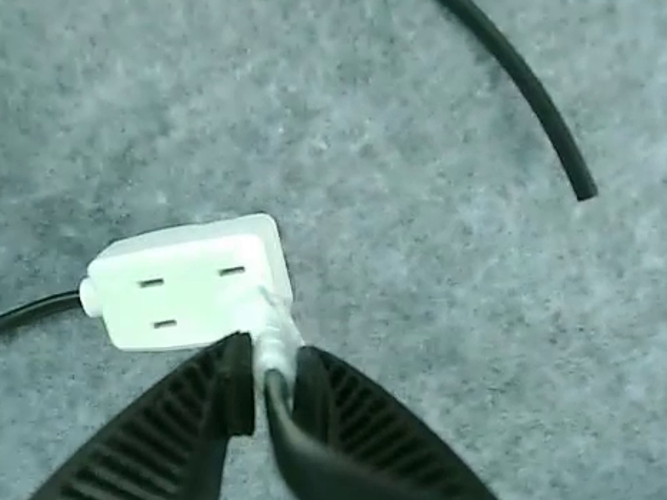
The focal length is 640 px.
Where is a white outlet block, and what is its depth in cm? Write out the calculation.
Pixel: (162, 287)
Edge pixels: (85, 310), (285, 264)
Apparent size = sqrt((285 - 85)^2 + (310 - 264)^2) = 205 px
Real size: about 5.6 cm
Distance = focal length * real size / apparent size = 640 * 5.6 / 205 = 17.5 cm
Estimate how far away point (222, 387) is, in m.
0.112
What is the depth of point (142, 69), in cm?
16.0
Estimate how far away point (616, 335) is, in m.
0.173
